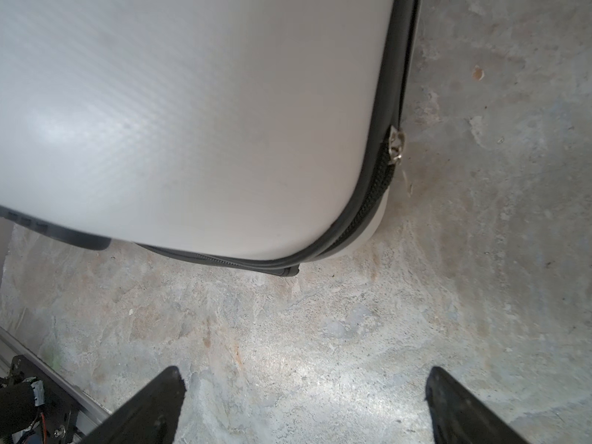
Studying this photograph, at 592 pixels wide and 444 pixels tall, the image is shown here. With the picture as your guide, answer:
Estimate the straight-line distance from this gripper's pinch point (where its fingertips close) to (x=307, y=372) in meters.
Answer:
0.15

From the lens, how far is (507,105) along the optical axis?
191 mm

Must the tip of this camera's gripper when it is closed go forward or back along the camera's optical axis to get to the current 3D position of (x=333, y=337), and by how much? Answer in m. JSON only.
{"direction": "forward", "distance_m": 0.126}

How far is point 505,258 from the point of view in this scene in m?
0.17

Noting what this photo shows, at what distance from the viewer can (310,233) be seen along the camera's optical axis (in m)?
0.10

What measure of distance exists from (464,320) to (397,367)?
0.06m

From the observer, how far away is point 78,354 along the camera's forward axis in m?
0.37

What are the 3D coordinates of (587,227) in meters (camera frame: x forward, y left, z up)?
(0.160, -0.190, -0.004)

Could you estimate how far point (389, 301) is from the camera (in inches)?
7.97

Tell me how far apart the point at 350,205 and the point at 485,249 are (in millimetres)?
144

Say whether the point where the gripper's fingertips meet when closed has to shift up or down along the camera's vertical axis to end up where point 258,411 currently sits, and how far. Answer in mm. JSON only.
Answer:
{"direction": "down", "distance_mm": 119}

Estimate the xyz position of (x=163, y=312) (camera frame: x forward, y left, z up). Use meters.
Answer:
(0.309, 0.167, -0.107)

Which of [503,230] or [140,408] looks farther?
[503,230]

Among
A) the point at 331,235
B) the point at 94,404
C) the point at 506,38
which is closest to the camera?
the point at 331,235

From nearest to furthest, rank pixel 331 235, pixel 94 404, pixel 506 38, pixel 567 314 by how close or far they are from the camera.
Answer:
pixel 331 235, pixel 567 314, pixel 506 38, pixel 94 404

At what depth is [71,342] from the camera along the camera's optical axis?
1.267 feet

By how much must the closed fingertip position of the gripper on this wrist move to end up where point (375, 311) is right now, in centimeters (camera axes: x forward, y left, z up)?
(11.5, -6.8, -1.5)

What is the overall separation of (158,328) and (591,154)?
42.9 cm

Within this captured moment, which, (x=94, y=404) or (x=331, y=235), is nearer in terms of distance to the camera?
(x=331, y=235)

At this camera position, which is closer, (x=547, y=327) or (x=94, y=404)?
(x=547, y=327)

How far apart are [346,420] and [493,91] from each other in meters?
0.27

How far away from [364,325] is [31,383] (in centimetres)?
53.4

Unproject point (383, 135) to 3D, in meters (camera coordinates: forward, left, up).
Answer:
(0.104, -0.036, 0.033)

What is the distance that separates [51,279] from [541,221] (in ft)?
2.19

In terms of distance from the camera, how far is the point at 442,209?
0.646 ft

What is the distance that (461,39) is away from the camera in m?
0.21

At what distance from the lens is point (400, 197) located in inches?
8.34
